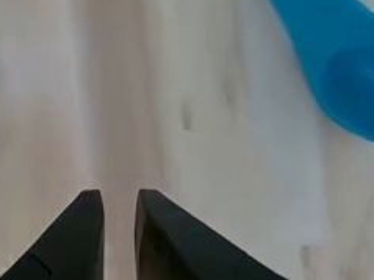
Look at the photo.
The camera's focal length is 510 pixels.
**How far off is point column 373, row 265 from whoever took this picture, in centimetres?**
~31.3 centimetres

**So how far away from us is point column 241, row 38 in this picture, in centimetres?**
~25.4 centimetres

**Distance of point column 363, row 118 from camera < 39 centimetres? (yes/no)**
yes

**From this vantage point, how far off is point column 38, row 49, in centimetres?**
~19.5 centimetres

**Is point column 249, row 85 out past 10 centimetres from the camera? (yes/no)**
yes

